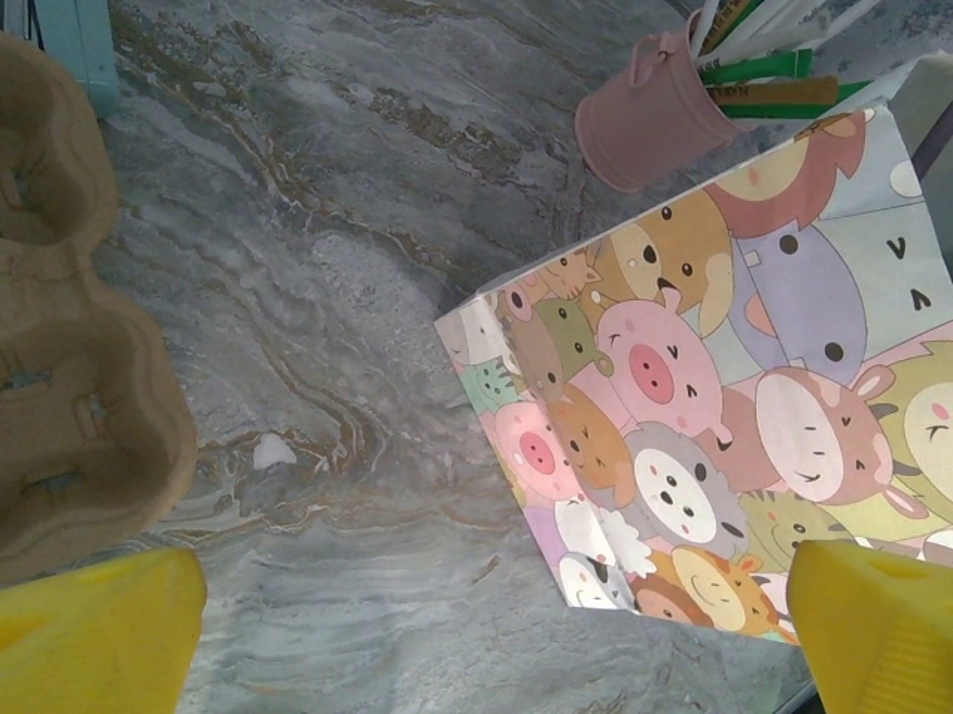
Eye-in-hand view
Q1. For a vector drawn from the pulp cup carrier at (60, 329) to the pink cup at (655, 112) in image coordinates, does its horizontal component point left or right?
A. left
B. right
A1. B

Q2. Seen from the camera, which direction should I sweep my arm to get from the pulp cup carrier at (60, 329) over to the pink cup at (655, 112): left or right?
A. right
B. left
A2. A

Q3. Someone ordered these by distance from the lens, farthest first: the pulp cup carrier at (60, 329), then the pink cup at (655, 112). Is that wrong or correct?
A. correct
B. wrong
A3. B

